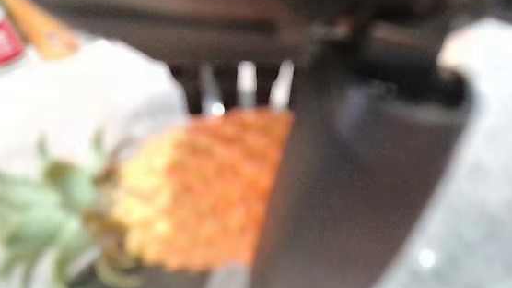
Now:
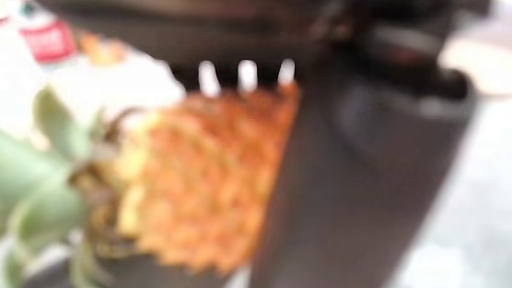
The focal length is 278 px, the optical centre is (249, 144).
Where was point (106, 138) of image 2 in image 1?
[116, 179]
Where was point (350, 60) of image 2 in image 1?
on the gripper
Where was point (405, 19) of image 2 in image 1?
on the gripper
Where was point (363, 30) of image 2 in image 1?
on the gripper
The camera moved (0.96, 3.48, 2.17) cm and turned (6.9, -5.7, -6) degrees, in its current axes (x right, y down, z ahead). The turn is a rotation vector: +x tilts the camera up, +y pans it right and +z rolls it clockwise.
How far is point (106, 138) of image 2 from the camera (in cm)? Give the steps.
In image 1: (116, 179)
Lens distortion: small
Without the rotation = (116, 179) rotated by (-6.9, 5.7, 6) degrees = (142, 199)
Shift in y = 199 - 138 = 61 px
Pixels from centre = 199 - 144 = 55 px
Depth = (focal length · move down - pixels from centre · move ahead) / shift = (278 · 3.48 - 55 · 2.17) / 61 = (967.44 - 119.35) / 61 = 848.09 / 61 = 13.9 cm
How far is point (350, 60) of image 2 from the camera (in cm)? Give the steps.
In image 1: it moves with the camera, so can't triangulate
Estimated depth ≈ 6.4 cm
